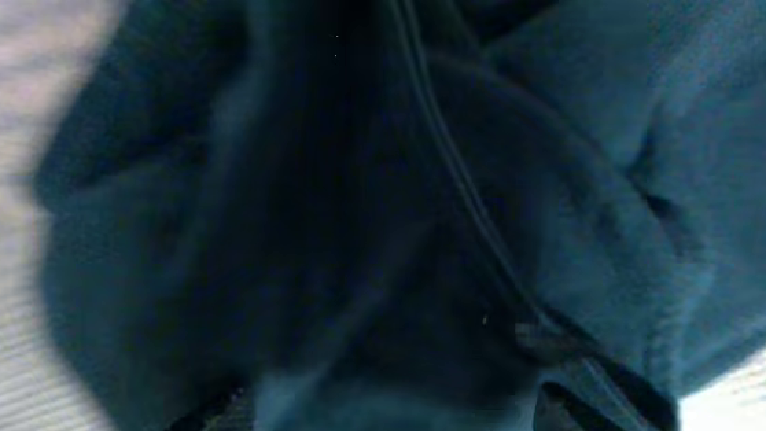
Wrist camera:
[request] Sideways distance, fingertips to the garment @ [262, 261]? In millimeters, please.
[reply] It's 33 mm to the left.
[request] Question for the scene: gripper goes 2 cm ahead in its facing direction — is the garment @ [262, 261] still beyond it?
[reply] yes
